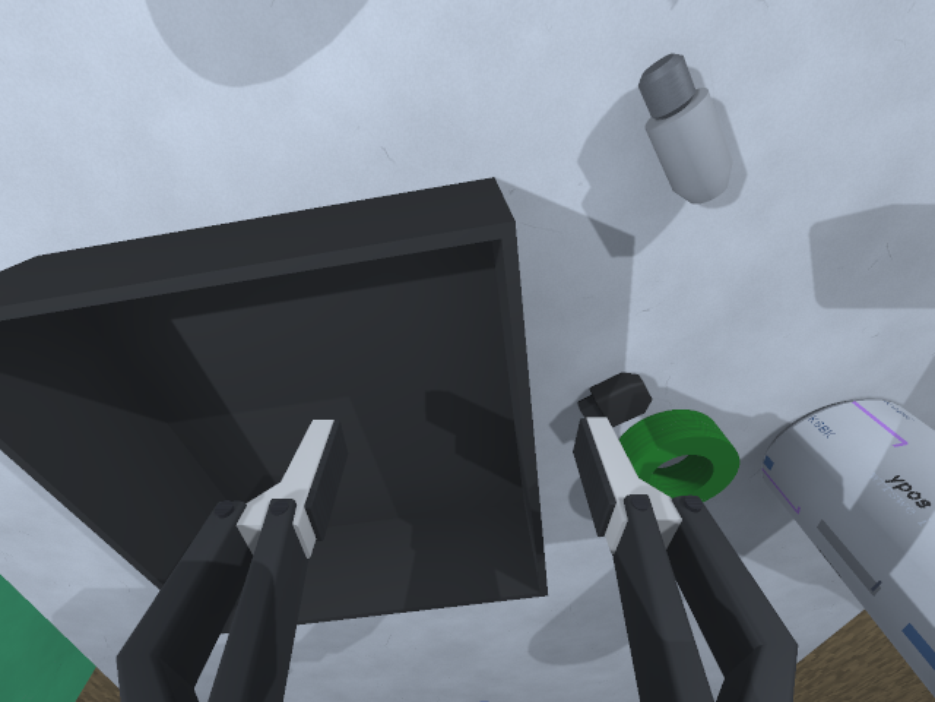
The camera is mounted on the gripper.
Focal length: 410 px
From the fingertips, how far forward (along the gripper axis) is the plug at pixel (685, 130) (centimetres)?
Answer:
3.1 centimeters
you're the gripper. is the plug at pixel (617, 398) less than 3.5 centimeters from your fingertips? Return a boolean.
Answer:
false
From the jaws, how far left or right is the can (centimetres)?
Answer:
17.1 centimeters to the right
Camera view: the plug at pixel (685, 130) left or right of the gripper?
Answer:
right
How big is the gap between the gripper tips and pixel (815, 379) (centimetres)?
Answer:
18.1 centimeters
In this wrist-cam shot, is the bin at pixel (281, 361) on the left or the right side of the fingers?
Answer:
left
